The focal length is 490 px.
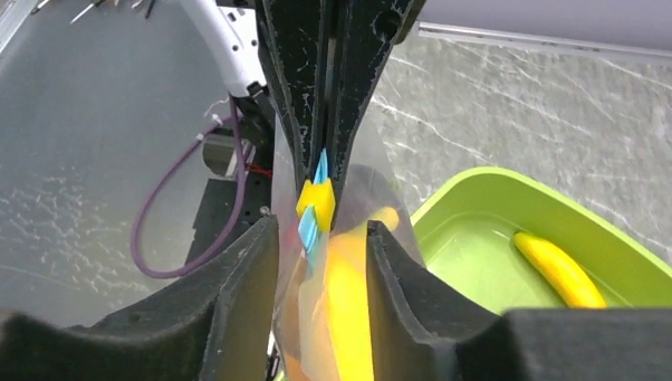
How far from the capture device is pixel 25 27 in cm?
71.8

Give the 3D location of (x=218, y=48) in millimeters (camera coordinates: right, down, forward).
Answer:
(-107, -129, 434)

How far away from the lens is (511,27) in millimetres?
709

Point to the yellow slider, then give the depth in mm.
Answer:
(315, 200), 156 mm

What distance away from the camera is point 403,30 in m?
0.168

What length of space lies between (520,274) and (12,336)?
0.529m

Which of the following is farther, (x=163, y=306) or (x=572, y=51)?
(x=572, y=51)

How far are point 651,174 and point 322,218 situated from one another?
558 millimetres

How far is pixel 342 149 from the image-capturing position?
160 millimetres

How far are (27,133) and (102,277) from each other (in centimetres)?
24.4

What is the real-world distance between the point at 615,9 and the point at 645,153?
8.62 inches

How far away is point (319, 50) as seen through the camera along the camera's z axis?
0.464ft

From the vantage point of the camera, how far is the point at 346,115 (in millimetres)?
153

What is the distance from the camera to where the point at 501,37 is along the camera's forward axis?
69.6cm

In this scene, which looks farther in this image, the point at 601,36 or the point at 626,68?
the point at 601,36

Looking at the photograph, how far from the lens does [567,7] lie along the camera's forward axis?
663 mm

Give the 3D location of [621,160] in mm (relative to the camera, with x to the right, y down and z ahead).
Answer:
(344, -36, 576)

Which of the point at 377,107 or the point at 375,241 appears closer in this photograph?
the point at 375,241
